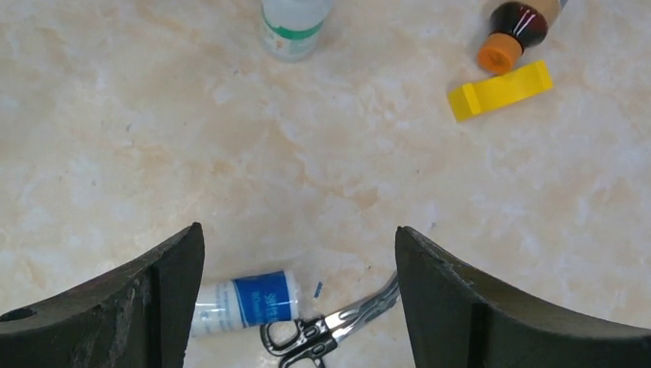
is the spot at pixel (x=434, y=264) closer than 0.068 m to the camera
No.
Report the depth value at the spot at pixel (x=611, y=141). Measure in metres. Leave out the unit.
0.367
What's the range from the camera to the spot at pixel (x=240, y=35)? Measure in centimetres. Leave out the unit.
31.5
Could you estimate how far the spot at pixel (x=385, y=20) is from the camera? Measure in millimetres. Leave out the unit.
338
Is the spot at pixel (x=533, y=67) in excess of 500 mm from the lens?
No.
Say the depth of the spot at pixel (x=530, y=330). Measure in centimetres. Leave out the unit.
6.4
